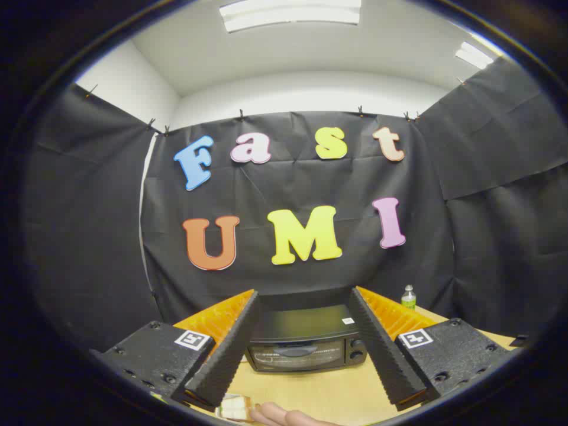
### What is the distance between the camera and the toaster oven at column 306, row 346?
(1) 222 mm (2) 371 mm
2

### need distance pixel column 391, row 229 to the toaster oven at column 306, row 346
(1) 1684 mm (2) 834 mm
2

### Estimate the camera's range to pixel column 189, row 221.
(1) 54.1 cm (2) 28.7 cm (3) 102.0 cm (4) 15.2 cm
3

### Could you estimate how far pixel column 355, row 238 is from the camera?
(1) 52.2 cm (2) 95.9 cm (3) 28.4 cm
2

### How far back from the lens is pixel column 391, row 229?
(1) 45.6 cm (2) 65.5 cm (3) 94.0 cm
3

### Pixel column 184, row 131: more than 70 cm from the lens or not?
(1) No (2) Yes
2

